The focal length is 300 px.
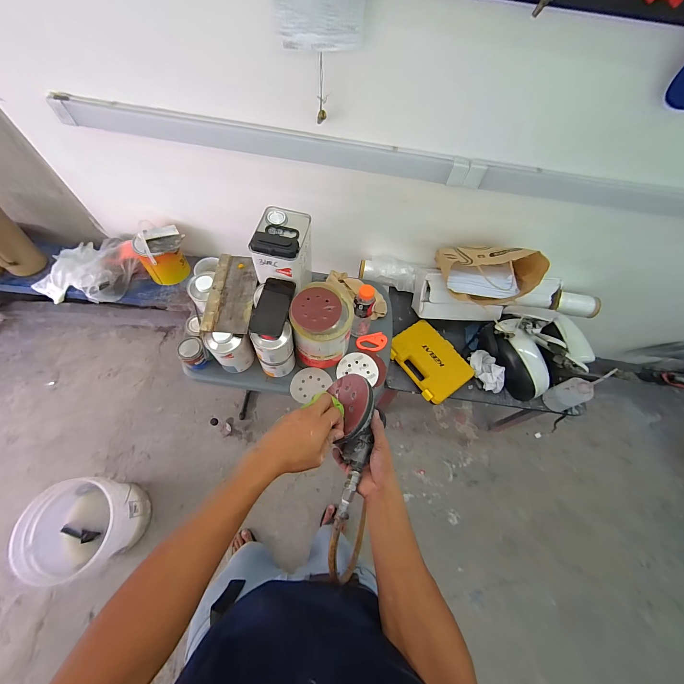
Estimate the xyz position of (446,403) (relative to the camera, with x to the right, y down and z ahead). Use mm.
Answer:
(560, 327, 1581)

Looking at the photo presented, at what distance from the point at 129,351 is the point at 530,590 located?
2.221 metres

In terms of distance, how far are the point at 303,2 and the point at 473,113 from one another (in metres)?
0.681

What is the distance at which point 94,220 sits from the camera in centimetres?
129.1

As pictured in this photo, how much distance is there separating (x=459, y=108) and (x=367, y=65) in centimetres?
34.1

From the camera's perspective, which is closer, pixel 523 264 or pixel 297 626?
pixel 297 626

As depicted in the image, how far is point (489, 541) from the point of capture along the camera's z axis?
133.4 centimetres

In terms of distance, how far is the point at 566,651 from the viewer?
1.186m

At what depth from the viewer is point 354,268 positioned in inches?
51.32

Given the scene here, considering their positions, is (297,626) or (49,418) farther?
(49,418)

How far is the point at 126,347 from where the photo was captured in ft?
5.243

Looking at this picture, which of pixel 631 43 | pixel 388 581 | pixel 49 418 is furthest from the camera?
pixel 49 418

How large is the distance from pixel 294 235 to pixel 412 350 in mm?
558

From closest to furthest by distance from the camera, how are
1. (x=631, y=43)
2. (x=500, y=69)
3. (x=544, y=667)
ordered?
(x=631, y=43) → (x=500, y=69) → (x=544, y=667)

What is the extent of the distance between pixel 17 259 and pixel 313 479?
1550 millimetres

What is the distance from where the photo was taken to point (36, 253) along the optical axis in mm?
1266

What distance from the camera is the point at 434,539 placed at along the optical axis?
4.355 ft

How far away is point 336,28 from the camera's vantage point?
0.615 meters

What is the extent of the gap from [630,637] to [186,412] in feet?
6.974

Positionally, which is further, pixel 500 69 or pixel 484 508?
pixel 484 508

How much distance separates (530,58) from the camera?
0.819 meters

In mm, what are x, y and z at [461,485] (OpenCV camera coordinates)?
(576, 689, 1424)

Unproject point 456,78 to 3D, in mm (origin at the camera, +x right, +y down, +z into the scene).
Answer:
(370, -847, 953)
